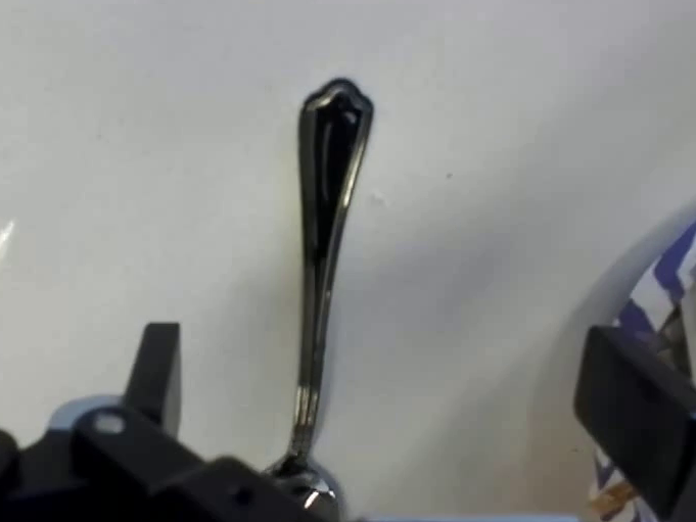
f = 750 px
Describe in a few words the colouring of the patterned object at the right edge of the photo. blue and white with some brown
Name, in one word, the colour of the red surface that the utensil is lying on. White
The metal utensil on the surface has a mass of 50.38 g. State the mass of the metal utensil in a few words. 50.38 g
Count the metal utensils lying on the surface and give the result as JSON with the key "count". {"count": 1}
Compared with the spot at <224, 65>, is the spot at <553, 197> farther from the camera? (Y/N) Y
